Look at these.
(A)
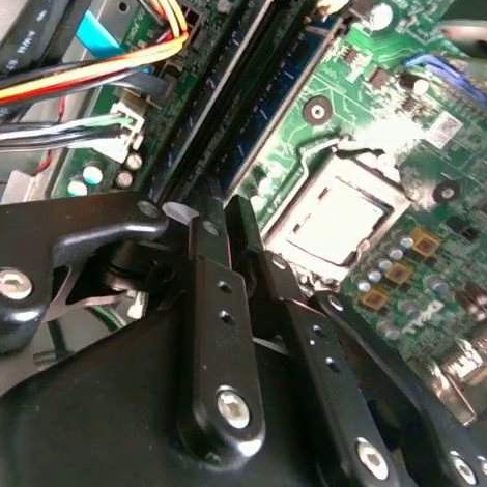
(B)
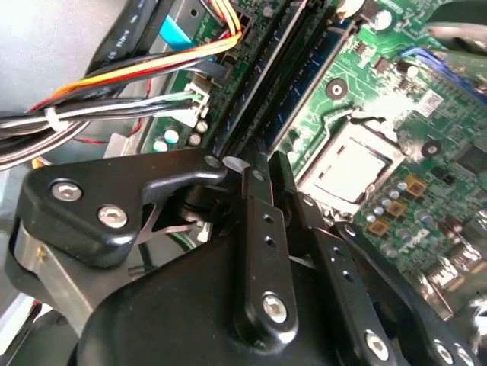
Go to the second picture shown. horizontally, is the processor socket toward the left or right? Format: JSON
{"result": "right"}
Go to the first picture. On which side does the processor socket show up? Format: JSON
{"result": "right"}
